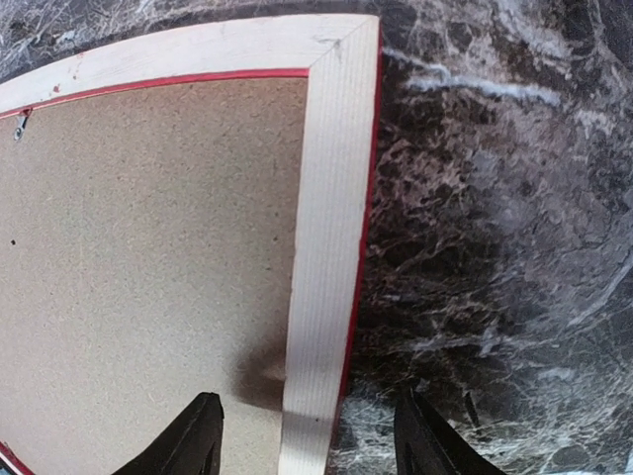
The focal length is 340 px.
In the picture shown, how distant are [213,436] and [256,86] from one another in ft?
0.356

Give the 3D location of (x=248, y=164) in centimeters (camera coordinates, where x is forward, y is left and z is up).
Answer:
(10.2, 1.8, 2.3)

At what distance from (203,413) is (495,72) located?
12.6 centimetres

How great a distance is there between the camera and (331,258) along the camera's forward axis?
0.095 m

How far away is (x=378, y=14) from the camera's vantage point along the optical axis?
0.278ft

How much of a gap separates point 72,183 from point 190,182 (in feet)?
0.218

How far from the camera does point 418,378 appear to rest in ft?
0.324

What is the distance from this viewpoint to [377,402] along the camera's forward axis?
4.08 inches

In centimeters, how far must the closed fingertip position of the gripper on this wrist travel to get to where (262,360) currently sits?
2.6

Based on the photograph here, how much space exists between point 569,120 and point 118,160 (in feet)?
0.511

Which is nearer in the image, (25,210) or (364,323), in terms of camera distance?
(364,323)

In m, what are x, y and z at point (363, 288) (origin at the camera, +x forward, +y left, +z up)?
(0.099, -0.017, -0.015)

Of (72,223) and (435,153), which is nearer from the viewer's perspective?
(435,153)

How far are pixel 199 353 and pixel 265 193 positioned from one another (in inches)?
2.56

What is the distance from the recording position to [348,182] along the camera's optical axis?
0.297ft

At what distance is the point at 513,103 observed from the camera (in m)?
0.079

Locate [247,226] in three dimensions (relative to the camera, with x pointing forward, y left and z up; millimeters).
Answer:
(105, 19, 4)

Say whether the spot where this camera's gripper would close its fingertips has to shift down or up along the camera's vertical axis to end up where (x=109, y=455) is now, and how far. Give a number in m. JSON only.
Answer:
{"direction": "down", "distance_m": 0.077}

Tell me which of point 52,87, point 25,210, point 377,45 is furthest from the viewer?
point 25,210

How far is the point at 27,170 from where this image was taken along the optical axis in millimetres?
133

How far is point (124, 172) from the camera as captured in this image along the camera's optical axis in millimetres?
115

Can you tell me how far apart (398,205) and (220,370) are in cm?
8.5

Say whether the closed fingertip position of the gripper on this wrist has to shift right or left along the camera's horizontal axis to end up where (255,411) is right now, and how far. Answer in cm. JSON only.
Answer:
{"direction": "left", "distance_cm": 2.0}

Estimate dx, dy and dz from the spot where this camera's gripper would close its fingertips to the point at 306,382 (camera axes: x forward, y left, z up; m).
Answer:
(0.010, 0.001, 0.005)

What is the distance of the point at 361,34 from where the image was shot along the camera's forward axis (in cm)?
8.2

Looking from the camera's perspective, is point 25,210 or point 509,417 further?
point 25,210

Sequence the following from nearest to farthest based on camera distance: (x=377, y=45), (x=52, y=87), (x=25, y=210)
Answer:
(x=377, y=45)
(x=52, y=87)
(x=25, y=210)
